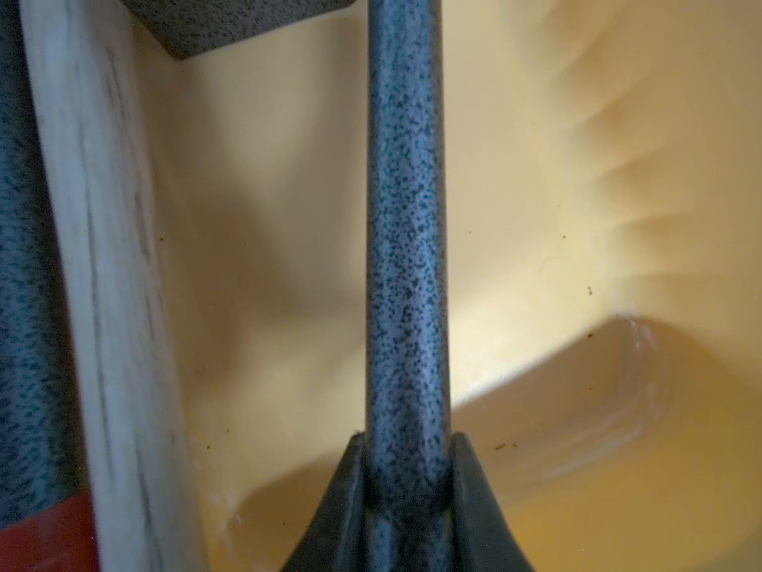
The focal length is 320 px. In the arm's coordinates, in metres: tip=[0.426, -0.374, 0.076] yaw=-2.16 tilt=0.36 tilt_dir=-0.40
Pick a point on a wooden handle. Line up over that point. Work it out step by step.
Wooden handle: pixel (76, 32)
Where the gripper would land: (408, 460)
Gap right in the image ≈ -0.085 m
Gap up in the image ≈ 0.111 m
Image right, in the arm's axes = (cos(yaw), sin(yaw)) = (cos(-2.16), sin(-2.16)) = (-0.556, -0.831)
Image up, in the arm's axes = (-sin(yaw), cos(yaw)) = (0.831, -0.556)
Move = gap right · image right + gap up · image up = -0.085 · (-0.556, -0.831) + 0.111 · (0.831, -0.556) = (0.140, 0.009) m
Goal = tip + move = (0.426, -0.374) + (0.140, 0.009) = (0.566, -0.365) m
Length of the move = √(0.140² + 0.009²) = 0.140 m
Already lined up (within 0.02 m)? 0.140 ≥ 0.02, so no
